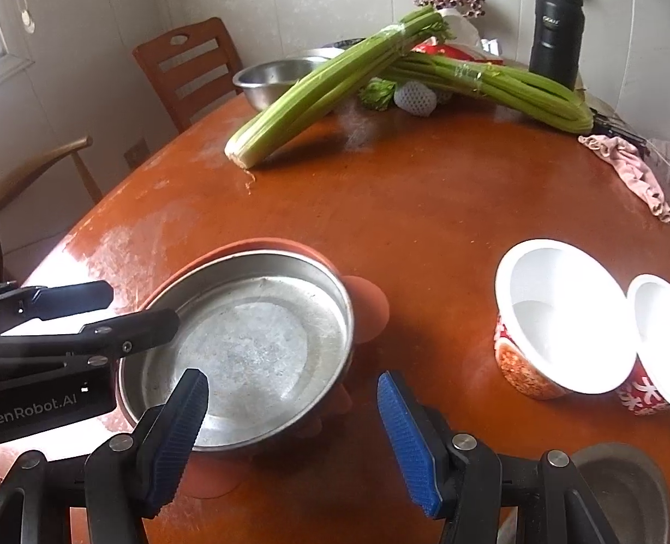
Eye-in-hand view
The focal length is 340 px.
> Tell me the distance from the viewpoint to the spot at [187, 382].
~9.7 centimetres
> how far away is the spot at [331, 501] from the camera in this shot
~15.0 centimetres
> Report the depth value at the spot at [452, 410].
~18.1 centimetres
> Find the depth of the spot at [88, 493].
~4.5 centimetres
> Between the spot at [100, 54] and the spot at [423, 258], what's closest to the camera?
the spot at [423, 258]
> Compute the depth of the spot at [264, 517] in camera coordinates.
~14.3 centimetres
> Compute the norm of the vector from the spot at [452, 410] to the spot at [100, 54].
~130.5 centimetres
